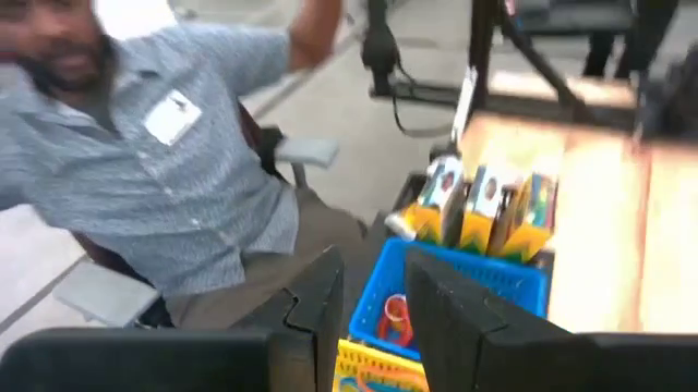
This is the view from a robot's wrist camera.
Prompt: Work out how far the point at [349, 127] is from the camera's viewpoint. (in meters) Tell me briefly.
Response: Approximately 2.128 m.

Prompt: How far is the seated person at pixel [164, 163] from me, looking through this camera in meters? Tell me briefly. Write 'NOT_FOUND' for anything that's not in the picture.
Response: 0.614 m from the camera.

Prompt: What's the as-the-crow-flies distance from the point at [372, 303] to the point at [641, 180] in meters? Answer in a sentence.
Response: That's roughly 0.565 m.

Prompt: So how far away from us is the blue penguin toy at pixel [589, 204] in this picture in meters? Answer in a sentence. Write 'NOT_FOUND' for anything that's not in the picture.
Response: NOT_FOUND

